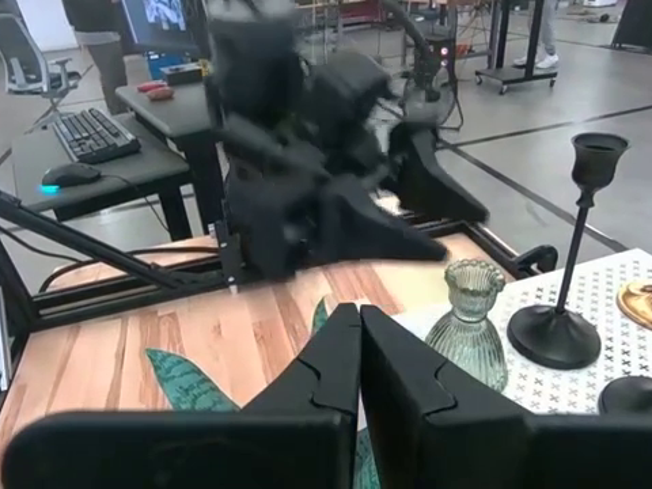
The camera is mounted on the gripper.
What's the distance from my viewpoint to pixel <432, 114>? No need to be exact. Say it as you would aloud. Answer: Thirty-five centimetres
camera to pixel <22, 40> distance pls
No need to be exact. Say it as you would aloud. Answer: Four hundred twenty-two centimetres
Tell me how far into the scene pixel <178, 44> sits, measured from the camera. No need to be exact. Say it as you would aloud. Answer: One hundred eighteen centimetres
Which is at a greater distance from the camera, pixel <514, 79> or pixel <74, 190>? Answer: Pixel <514, 79>
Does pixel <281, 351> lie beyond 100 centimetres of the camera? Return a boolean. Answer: False
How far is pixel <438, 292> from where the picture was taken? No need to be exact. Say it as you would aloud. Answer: Sixty-seven centimetres
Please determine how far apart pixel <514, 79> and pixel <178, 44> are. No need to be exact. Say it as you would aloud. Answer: Three hundred ninety-seven centimetres
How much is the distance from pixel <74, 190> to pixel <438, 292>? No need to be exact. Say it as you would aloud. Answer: Eighty centimetres
